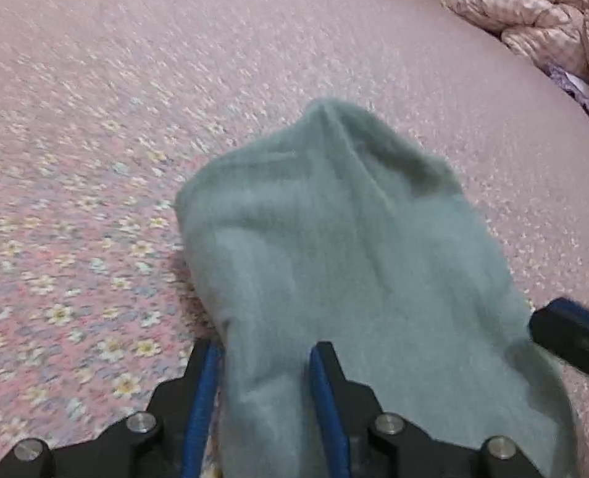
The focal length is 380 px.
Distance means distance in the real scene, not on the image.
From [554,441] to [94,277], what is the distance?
23.0cm

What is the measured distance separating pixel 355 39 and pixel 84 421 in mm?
447

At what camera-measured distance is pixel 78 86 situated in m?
0.207

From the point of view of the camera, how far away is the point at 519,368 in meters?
0.153

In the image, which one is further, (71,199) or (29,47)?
(29,47)

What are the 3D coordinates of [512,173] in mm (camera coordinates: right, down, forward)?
(201, -61, 305)

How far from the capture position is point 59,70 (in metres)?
0.214

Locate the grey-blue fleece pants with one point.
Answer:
[355,278]

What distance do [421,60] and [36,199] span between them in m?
0.453

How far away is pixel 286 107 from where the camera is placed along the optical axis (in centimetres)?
25.1

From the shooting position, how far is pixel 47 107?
18.7 cm

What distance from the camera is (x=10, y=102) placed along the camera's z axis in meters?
0.182

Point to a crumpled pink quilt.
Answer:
[553, 13]

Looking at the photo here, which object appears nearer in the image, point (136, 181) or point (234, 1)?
point (136, 181)

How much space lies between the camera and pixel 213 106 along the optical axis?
22.8cm

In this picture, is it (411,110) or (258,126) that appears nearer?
(258,126)

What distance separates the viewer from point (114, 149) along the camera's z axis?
0.591 ft

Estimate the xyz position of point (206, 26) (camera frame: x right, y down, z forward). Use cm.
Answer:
(-7.9, -20.3, 31.2)

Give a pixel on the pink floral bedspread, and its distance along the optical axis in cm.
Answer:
[28,111], 18.1 cm

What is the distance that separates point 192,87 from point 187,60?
4.4 cm
